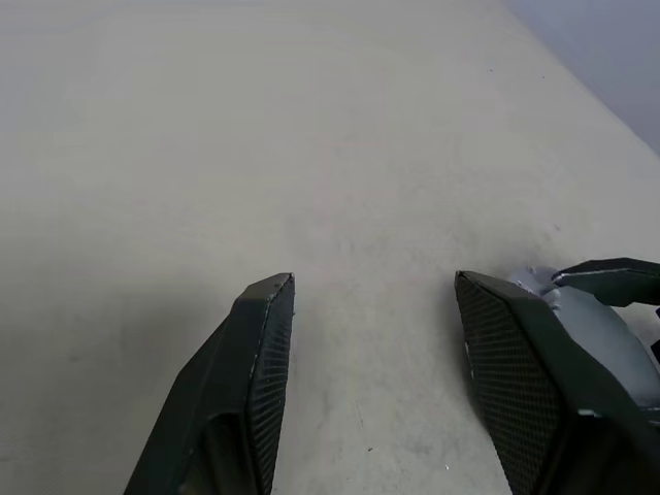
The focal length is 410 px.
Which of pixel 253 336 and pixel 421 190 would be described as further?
pixel 421 190

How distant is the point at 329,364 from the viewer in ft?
0.462

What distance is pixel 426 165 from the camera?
0.807 feet

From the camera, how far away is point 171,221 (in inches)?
6.05

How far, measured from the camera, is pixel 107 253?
0.451 feet

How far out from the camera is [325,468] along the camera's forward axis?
0.120 metres

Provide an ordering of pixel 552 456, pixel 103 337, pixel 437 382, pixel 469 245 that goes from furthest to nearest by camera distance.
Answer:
pixel 469 245 > pixel 437 382 > pixel 103 337 > pixel 552 456

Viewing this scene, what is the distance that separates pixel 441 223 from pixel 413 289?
5.5 centimetres

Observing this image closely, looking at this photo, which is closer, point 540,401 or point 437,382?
point 540,401

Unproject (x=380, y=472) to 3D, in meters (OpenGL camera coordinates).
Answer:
(0.016, -0.069, -0.125)

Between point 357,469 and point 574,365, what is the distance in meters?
0.084

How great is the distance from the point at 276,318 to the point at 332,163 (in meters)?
0.147

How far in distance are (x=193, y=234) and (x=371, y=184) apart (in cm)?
10.0

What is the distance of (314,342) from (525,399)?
0.086 meters

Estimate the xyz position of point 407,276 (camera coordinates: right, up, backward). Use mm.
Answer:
(35, -12, -185)

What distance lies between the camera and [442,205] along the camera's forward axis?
0.749 feet

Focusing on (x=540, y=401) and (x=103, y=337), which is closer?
(x=540, y=401)

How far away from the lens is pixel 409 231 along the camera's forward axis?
206 mm

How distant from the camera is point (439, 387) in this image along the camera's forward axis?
15.3 cm

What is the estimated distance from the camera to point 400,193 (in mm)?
220

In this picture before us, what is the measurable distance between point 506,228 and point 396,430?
0.150m

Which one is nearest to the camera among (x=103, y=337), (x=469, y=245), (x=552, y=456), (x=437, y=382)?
(x=552, y=456)

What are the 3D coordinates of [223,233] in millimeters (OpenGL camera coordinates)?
(-42, 6, -160)
